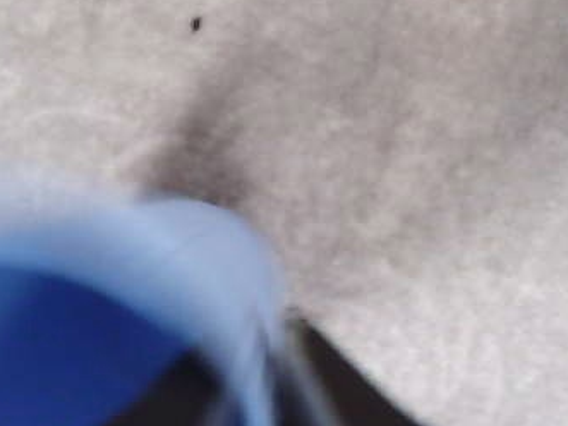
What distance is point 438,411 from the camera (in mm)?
210

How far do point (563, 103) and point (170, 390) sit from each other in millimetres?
131

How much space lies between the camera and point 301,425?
0.314ft

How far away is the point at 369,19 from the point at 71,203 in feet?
0.31

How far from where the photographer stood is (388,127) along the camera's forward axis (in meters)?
0.20

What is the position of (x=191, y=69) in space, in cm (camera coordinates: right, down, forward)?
(-2.4, -3.7, 20.0)

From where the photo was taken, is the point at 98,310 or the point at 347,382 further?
the point at 98,310

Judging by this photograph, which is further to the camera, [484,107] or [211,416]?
[484,107]

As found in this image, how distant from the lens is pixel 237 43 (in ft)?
0.65

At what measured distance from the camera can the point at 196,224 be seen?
0.675 feet

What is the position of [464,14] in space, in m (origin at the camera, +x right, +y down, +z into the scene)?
(0.044, -0.048, 0.187)

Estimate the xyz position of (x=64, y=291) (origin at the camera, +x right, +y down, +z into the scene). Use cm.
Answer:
(-5.2, 1.8, 18.3)

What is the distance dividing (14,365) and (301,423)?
3.63 inches

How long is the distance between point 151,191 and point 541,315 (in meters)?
0.11

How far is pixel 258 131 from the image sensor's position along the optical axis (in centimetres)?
20.1

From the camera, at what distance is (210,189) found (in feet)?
0.68

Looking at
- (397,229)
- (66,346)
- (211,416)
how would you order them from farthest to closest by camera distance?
(397,229) → (66,346) → (211,416)

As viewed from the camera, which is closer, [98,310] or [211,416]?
[211,416]

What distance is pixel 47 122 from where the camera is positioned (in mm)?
208

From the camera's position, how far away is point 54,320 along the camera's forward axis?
177mm

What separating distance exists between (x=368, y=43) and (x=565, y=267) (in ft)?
0.25

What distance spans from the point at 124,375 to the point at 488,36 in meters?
0.12

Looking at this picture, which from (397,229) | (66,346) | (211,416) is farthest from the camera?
(397,229)
